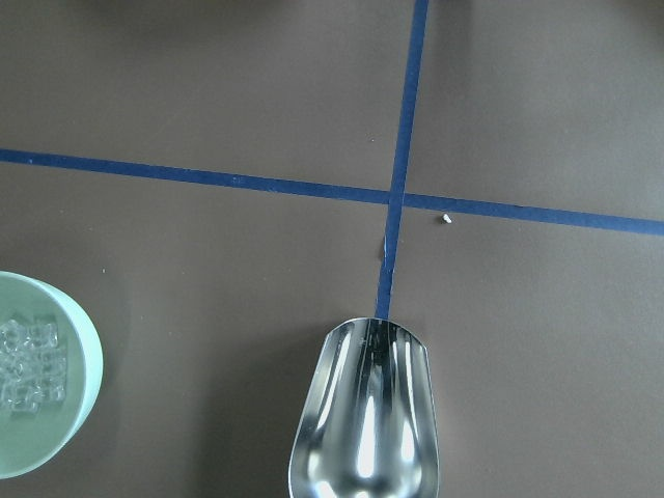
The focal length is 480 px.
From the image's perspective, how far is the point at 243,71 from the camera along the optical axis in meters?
0.366

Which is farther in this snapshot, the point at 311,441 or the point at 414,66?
the point at 414,66

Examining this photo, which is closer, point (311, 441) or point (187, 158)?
point (311, 441)

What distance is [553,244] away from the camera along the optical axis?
343mm

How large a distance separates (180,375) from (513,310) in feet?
0.819

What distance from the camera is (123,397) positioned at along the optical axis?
0.364 metres

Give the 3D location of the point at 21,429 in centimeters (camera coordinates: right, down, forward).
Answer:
(-23.0, 13.4, 35.1)

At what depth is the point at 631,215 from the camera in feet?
1.113

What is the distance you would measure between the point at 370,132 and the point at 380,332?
0.147m

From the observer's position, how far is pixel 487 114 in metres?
0.350

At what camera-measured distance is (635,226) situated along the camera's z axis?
33.9 cm

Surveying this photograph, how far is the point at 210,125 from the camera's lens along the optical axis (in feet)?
1.202

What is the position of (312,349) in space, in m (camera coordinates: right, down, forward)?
(-0.015, 0.075, 0.353)

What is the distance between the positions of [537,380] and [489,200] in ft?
0.434

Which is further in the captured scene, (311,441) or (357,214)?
(357,214)

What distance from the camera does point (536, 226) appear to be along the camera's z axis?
1.129 ft

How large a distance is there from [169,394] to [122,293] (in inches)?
3.35

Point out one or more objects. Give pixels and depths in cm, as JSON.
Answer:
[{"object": "scoop", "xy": [363, 415], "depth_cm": 32.3}]
